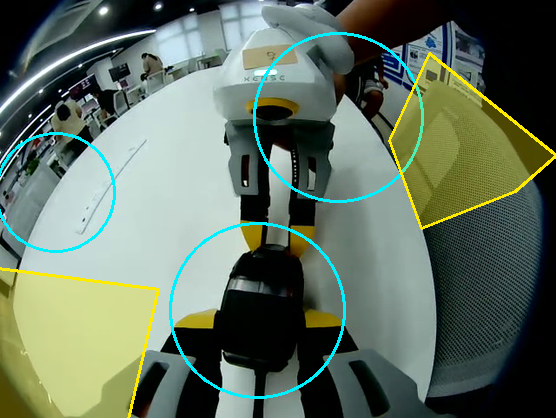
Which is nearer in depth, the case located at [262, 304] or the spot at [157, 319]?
The case located at [262, 304]

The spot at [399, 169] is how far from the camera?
28.6 cm

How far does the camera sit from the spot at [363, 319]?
14.4 cm

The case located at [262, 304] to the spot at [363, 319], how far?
12.4 cm

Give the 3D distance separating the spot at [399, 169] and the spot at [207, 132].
40.6 cm

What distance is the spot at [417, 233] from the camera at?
18.8 cm

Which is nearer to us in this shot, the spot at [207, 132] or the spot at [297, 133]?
The spot at [297, 133]

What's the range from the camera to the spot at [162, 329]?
14.6 cm

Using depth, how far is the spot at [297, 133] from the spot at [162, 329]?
22.9 cm

